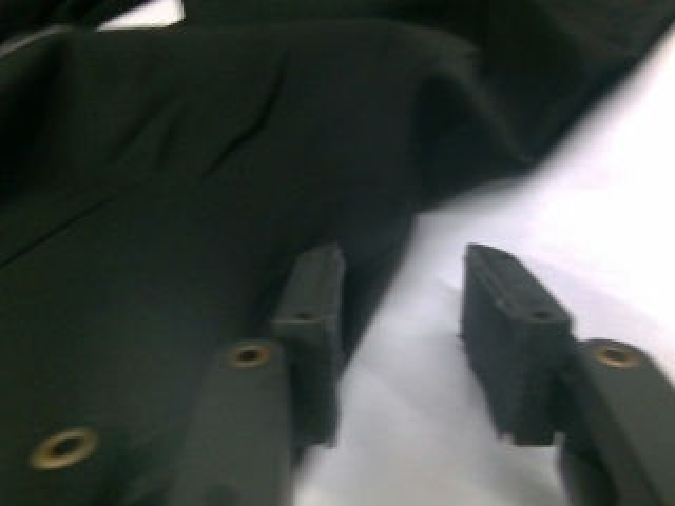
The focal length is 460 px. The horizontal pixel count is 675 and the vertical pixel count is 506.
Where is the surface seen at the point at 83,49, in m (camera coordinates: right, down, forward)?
(-0.089, -0.072, 0.166)

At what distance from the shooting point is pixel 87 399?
0.109 meters

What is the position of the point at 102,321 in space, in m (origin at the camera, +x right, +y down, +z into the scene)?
(-0.062, 0.018, 0.125)

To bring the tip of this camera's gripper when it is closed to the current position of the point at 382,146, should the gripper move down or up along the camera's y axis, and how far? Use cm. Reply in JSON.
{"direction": "up", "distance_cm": 3.5}

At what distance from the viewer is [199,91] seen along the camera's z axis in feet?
0.515

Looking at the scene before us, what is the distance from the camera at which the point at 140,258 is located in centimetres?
13.6

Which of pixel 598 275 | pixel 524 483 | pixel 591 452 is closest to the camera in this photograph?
pixel 591 452

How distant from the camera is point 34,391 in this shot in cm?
11.3

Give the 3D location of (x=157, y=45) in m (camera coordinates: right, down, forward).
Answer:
(-0.064, -0.074, 0.165)

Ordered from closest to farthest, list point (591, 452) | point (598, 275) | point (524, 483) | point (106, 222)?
1. point (591, 452)
2. point (524, 483)
3. point (598, 275)
4. point (106, 222)

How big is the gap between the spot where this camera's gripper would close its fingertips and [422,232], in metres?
0.013

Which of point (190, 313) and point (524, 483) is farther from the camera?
point (190, 313)

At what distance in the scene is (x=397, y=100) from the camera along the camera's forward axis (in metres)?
0.124

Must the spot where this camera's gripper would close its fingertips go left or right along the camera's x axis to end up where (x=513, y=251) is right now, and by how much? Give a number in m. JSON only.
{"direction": "right", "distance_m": 0.028}

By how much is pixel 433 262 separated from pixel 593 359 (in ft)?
0.166

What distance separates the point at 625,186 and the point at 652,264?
0.082 feet

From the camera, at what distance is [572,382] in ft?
0.207

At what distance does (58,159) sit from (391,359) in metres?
0.136

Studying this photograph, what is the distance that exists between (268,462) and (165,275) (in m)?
0.092

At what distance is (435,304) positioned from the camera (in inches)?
4.20

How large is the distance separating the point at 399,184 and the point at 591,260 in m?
0.054

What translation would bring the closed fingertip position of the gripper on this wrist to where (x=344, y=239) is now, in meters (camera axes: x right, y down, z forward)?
(-0.013, -0.010, 0.005)

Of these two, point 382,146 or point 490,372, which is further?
point 382,146

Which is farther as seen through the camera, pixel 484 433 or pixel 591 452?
pixel 484 433

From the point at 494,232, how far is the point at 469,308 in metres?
0.028

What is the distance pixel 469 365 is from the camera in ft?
0.327

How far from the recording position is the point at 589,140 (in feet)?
0.388
